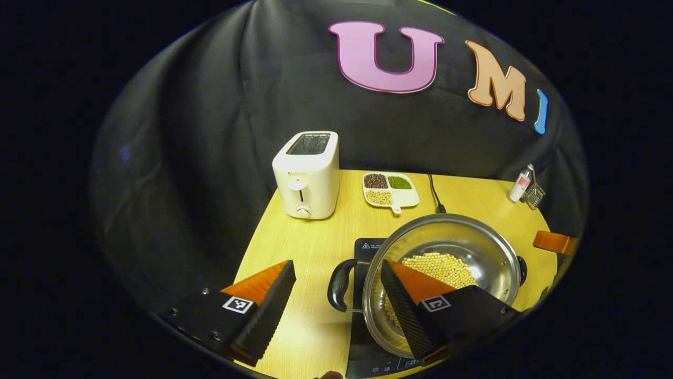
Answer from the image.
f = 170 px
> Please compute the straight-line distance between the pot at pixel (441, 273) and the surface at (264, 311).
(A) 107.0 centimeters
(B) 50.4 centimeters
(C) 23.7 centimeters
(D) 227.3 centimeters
C
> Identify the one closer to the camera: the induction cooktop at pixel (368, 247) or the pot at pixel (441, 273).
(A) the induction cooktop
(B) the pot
B
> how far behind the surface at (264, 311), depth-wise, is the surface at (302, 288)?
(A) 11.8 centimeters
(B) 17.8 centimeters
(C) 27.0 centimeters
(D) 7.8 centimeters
B
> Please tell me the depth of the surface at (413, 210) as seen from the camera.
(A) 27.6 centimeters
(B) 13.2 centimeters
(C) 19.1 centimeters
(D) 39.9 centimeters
D
